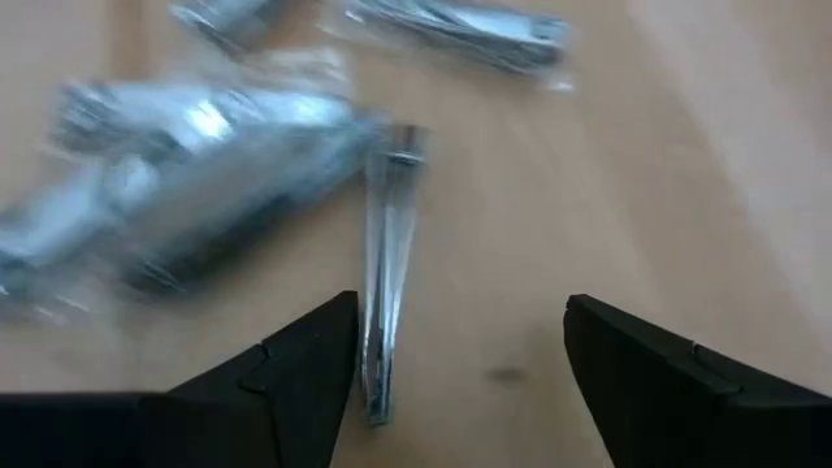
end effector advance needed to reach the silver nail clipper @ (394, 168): 2.7 centimetres
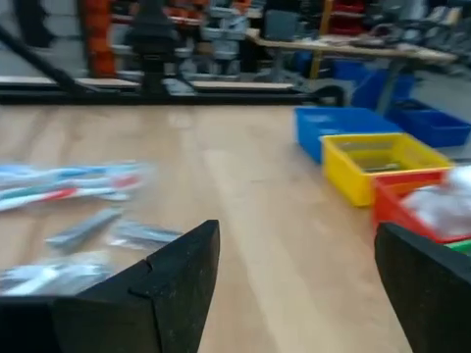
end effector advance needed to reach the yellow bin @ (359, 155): 37.4 centimetres
